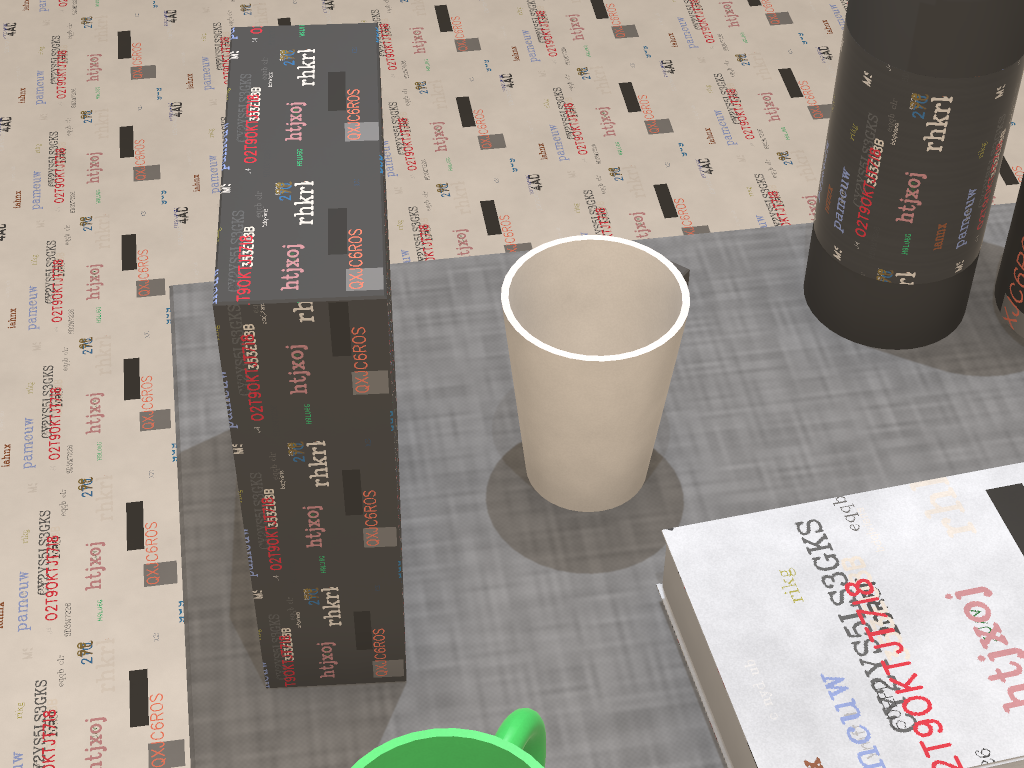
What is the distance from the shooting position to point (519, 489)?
31.17 inches

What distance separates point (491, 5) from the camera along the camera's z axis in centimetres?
219.4

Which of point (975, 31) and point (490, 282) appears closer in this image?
point (975, 31)

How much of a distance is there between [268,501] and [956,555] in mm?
269

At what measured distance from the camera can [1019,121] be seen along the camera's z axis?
2041 millimetres

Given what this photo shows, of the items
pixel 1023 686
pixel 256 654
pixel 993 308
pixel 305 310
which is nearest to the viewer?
pixel 305 310

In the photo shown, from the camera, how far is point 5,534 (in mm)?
1608

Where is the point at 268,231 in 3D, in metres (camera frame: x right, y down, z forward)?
(-0.078, -0.049, 0.602)

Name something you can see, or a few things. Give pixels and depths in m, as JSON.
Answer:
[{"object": "box", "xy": [312, 351], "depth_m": 0.594}]

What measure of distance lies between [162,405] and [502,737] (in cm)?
117.7

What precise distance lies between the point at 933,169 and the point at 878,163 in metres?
0.023

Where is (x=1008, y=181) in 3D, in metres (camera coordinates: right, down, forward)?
(0.521, -0.213, 1.966)

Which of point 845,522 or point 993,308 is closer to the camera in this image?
point 845,522

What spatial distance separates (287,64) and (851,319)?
0.309 m

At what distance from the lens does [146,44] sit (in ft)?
6.992

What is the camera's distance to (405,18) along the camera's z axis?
217.3cm

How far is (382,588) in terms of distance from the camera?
0.679 meters

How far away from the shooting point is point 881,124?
0.775 m
